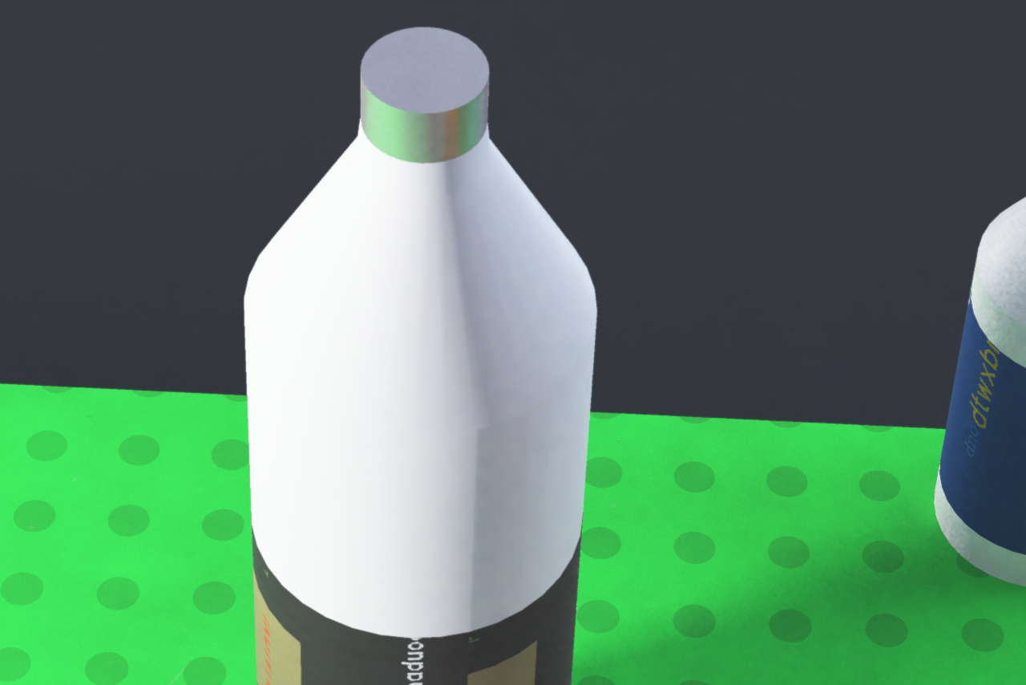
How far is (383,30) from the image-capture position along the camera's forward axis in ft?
7.750

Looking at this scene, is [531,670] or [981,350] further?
[981,350]

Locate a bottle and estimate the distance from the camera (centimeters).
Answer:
(418, 401), 84.1 centimeters

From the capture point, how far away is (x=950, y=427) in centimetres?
111.1

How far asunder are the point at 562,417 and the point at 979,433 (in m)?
0.259

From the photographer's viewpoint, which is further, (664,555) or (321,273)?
(664,555)

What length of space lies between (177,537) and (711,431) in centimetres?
18.1

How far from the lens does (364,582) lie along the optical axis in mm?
887

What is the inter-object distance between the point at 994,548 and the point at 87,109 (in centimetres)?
128.0

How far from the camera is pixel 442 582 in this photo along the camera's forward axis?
884mm

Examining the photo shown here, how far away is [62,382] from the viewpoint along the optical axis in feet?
6.990

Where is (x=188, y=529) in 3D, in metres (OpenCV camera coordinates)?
(-0.104, 0.060, 1.125)

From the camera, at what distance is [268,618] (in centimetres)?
93.0

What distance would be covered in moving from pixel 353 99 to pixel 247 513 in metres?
1.203

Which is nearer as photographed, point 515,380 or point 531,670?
point 515,380

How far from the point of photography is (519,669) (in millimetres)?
925

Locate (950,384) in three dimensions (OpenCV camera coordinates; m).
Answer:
(0.269, 0.026, 2.152)

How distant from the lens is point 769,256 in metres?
2.224
